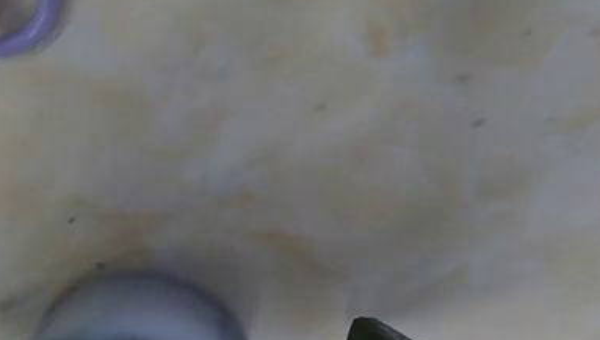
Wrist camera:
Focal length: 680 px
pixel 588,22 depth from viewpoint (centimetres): 13.0
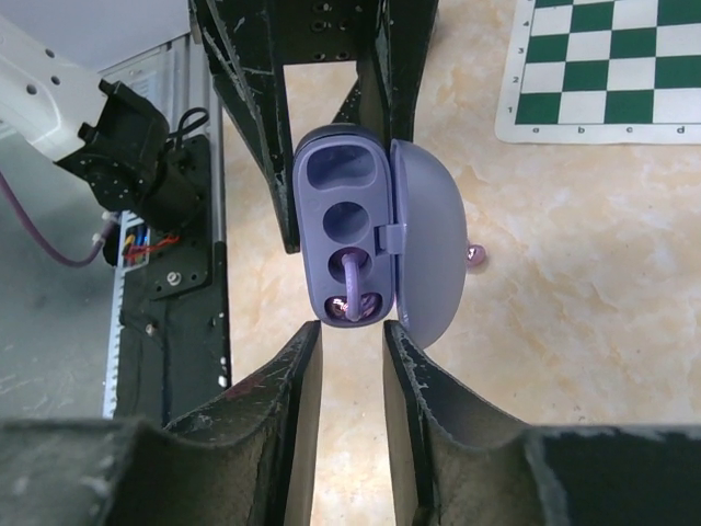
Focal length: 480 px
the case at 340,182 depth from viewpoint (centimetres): 13.0
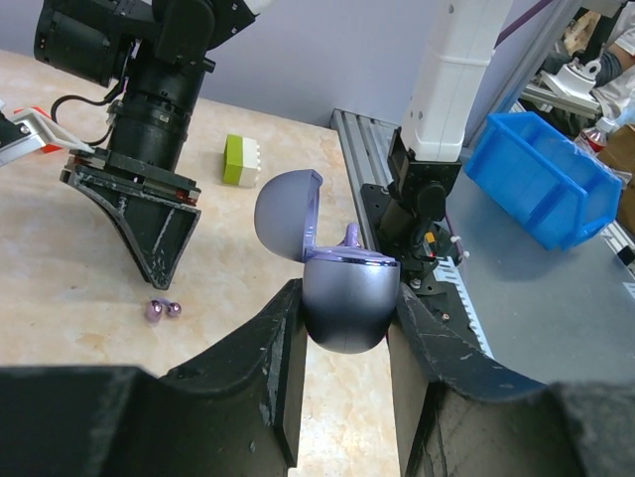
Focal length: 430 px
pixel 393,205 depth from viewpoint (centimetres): 53.5
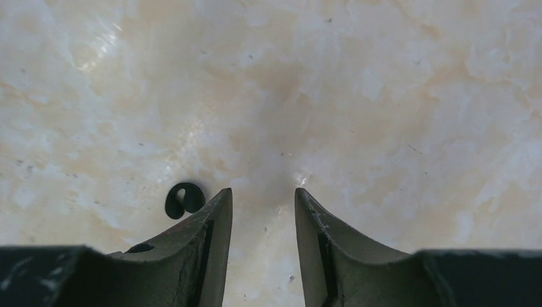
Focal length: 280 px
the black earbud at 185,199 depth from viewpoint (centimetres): 18.1
